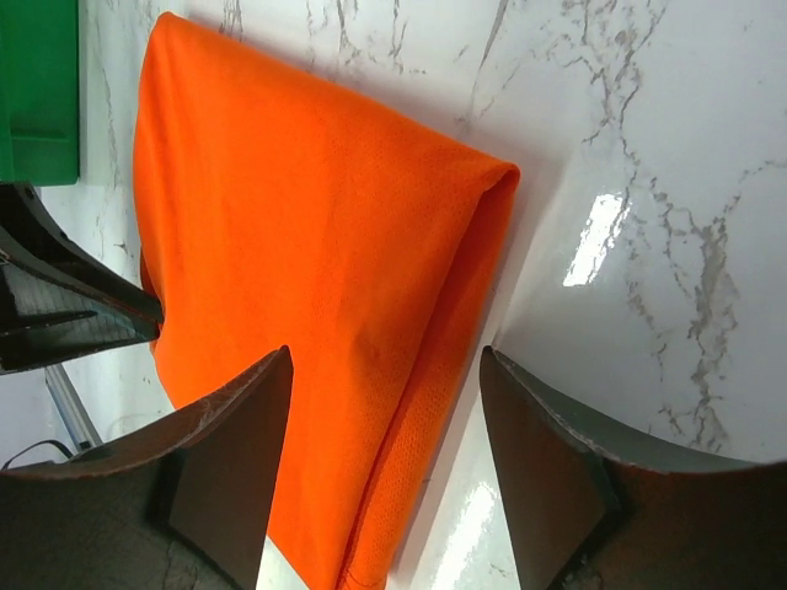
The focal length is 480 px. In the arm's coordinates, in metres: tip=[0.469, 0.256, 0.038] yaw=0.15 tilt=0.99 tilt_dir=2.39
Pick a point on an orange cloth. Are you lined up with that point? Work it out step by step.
Orange cloth: pixel (312, 221)
Going straight down, the gripper lands at: (395, 359)
Gap right in the picture: about -0.041 m
Gap up in the picture: about 0.044 m
Picture right, in the arm's axes = (cos(yaw), sin(yaw)) = (cos(0.15), sin(0.15)) = (0.989, 0.149)
Picture up, in the arm's axes = (-sin(yaw), cos(yaw)) = (-0.149, 0.989)
Move = gap right * picture right + gap up * picture up = -0.041 * (0.989, 0.149) + 0.044 * (-0.149, 0.989) = (-0.047, 0.037) m
Target = tip + move = (0.469, 0.256) + (-0.047, 0.037) = (0.422, 0.293) m
Length of the move = sqrt((-0.047)^2 + 0.037^2) = 0.060 m
Lined up (within 0.02 m)? 0.060 >= 0.02, so no
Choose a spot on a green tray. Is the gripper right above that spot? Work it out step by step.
Green tray: pixel (39, 30)
Going straight down, the gripper lands at: (395, 359)
Gap right in the picture: about -0.365 m
Gap up in the picture: about 0.192 m
Picture right, in the arm's axes = (cos(yaw), sin(yaw)) = (cos(0.15), sin(0.15)) = (0.989, 0.149)
Picture up, in the arm's axes = (-sin(yaw), cos(yaw)) = (-0.149, 0.989)
Move = gap right * picture right + gap up * picture up = -0.365 * (0.989, 0.149) + 0.192 * (-0.149, 0.989) = (-0.390, 0.136) m
Target = tip + move = (0.469, 0.256) + (-0.390, 0.136) = (0.079, 0.392) m
Length of the move = sqrt((-0.390)^2 + 0.136^2) = 0.413 m
Lined up (within 0.02 m)? 0.413 >= 0.02, so no
